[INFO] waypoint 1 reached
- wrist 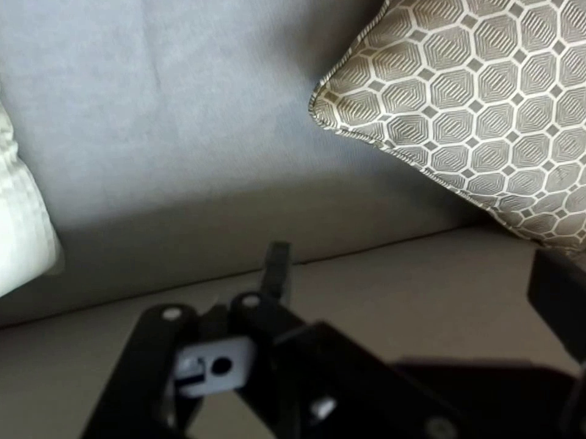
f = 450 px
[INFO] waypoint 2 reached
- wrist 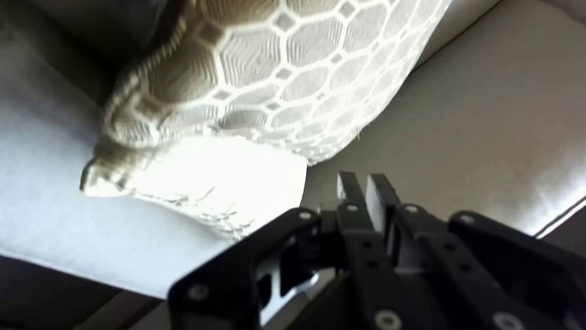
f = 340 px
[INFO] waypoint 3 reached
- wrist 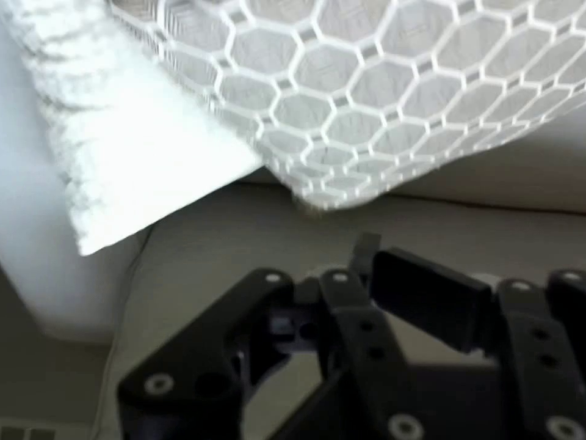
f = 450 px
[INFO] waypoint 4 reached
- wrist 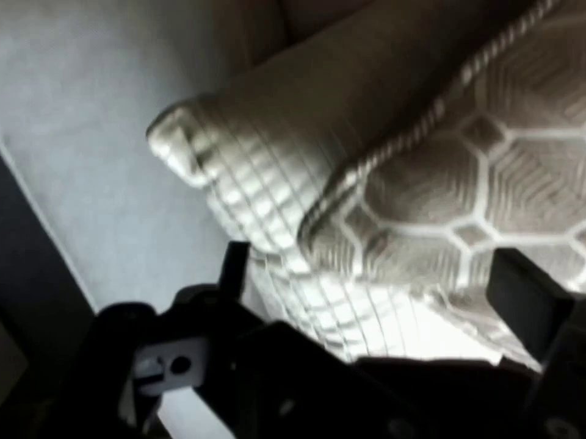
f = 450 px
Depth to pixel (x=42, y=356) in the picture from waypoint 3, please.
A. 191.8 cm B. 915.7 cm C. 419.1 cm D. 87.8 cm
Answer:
D
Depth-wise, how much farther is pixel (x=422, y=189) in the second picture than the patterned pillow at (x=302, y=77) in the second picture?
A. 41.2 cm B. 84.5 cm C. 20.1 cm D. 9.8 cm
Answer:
A
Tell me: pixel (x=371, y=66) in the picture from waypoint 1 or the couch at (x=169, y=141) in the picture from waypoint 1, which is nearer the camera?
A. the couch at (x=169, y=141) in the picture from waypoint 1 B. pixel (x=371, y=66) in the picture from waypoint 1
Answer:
B
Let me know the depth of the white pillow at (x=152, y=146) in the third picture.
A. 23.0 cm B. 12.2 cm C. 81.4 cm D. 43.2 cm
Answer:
D
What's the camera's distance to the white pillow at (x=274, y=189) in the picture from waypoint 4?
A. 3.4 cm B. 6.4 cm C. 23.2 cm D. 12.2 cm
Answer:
C
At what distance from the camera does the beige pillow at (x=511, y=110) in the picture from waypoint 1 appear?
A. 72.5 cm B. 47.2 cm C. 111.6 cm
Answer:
B
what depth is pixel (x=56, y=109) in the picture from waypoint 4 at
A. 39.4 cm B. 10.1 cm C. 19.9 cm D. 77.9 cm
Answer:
A
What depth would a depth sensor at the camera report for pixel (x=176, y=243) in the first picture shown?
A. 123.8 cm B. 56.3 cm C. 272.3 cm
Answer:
B
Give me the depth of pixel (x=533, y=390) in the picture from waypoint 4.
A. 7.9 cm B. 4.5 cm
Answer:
A
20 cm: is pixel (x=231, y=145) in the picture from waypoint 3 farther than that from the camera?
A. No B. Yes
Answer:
B
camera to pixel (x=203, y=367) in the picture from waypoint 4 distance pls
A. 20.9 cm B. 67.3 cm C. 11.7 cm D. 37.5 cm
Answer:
C
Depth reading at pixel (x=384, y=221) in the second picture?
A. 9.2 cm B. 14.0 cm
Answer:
B
